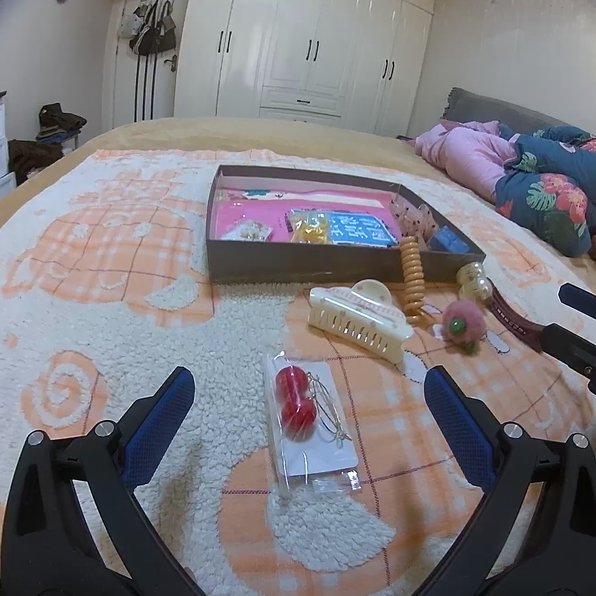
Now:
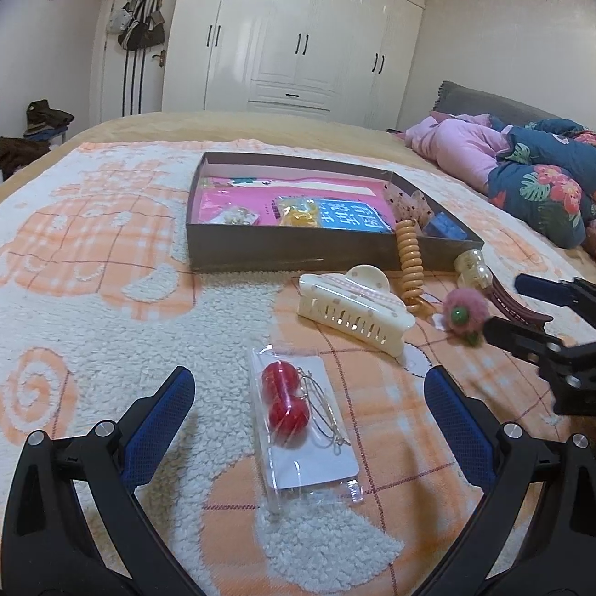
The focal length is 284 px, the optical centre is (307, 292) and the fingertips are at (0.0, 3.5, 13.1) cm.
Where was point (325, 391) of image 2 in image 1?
[330, 393]
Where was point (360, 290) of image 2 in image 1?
[364, 302]
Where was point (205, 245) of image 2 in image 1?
[223, 259]
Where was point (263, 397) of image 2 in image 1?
[277, 397]
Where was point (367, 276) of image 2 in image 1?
[372, 290]
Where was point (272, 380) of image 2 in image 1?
[284, 382]
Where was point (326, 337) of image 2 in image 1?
[333, 344]
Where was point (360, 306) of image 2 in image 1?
[364, 318]
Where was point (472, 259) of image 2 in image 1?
[473, 272]
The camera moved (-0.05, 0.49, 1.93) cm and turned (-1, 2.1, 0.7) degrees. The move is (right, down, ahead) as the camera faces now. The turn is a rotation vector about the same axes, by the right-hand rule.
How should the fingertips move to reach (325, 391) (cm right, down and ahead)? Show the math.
Match in image 1: (330, 393)
Lens distortion: small
Without the rotation = (330, 393) rotated by (1, -2.1, -0.7) degrees = (321, 387)
Parallax in x = 321 - 325 = -4 px, too small to triangulate
Estimated depth ≈ 13.4 cm
Right of the camera ≈ 0.9 cm
Down from the camera ≈ 4.9 cm
Offset = (right, down, depth) - fingertips = (0.9, 4.9, 13.4) - (0.0, 3.5, 13.1) = (0.9, 1.4, 0.3) cm
Between the fingers? maybe
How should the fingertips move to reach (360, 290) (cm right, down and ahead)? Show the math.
Match in image 1: (364, 302)
Lens distortion: small
Without the rotation = (364, 302) rotated by (1, -2.1, -0.7) degrees = (353, 296)
Parallax in x = 353 - 360 = -7 px, too small to triangulate
Estimated depth ≈ 17.7 cm
Right of the camera = (x - centre x) * depth / focal length = (360 - 307) * 17.7 / 284 = 3.3 cm
Down from the camera = (y - centre y) * depth / focal length = (290 - 292) * 17.7 / 284 = -0.1 cm
Offset = (right, down, depth) - fingertips = (3.3, -0.1, 17.7) - (0.0, 3.5, 13.1) = (3.3, -3.6, 4.6) cm
Between the fingers? no
